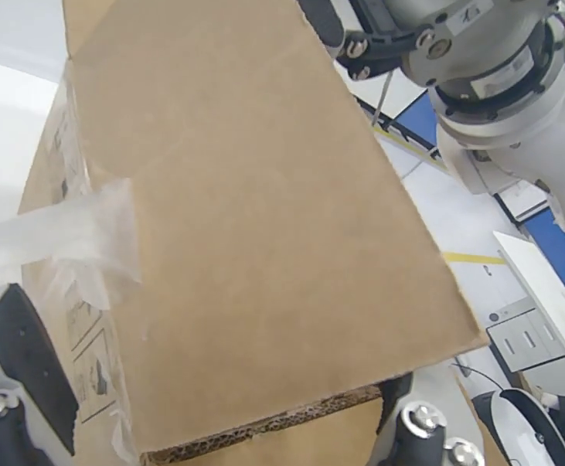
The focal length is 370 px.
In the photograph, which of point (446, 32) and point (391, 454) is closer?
point (391, 454)

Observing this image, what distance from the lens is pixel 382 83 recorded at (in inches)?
143.13

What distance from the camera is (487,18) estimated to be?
184mm

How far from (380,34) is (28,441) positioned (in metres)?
0.20

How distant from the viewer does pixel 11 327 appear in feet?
0.27

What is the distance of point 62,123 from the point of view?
0.21m

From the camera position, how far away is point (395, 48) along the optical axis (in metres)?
0.18

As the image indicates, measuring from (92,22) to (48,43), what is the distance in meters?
1.53

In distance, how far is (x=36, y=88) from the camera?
40.7 centimetres

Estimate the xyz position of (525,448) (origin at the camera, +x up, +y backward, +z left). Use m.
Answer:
(-0.881, -1.523, -1.007)

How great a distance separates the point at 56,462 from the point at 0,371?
2.4cm

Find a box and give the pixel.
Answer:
[253,192]

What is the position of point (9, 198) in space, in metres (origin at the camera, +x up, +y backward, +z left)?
(0.036, -0.307, 0.249)

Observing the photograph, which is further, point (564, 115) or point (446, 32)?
point (564, 115)

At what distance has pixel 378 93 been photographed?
375.0 centimetres

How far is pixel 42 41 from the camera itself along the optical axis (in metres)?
1.39

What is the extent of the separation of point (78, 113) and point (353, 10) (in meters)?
0.14
